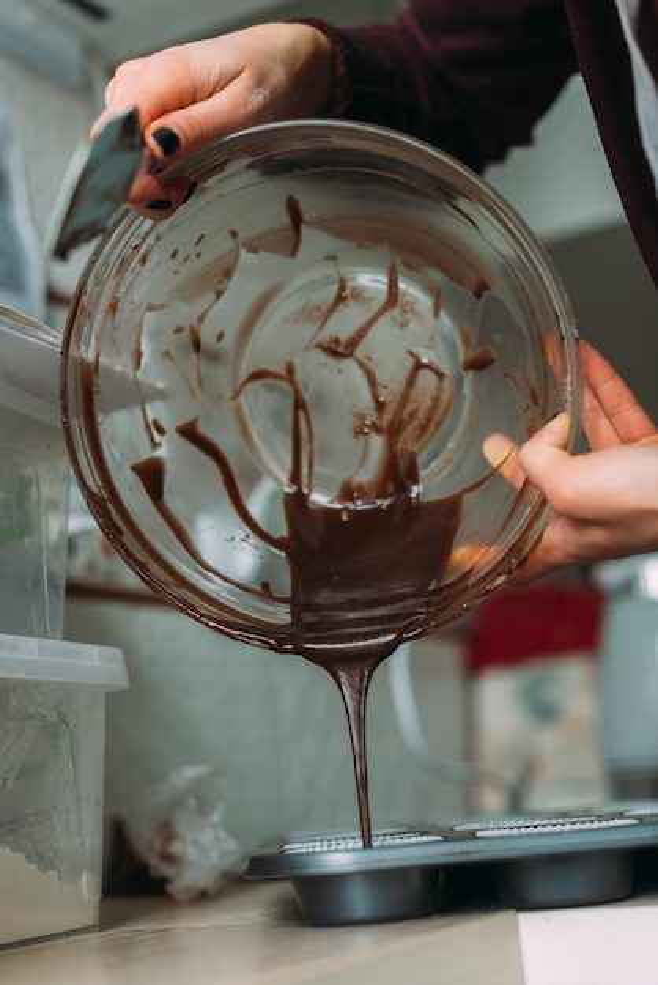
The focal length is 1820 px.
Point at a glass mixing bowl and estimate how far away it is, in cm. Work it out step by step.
Pixel: (318, 386)
Endpoints: (252, 641), (384, 131)
Size in pixels = sqrt((384 - 252)^2 + (641 - 131)^2) = 527 px
Physical size ≈ 26.8 cm
Distance = focal length * physical size / size in pixels = 1820 * 26.8 / 527 = 92.6 cm
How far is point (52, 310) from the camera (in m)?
1.334
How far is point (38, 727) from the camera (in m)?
0.895
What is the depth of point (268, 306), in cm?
96.0
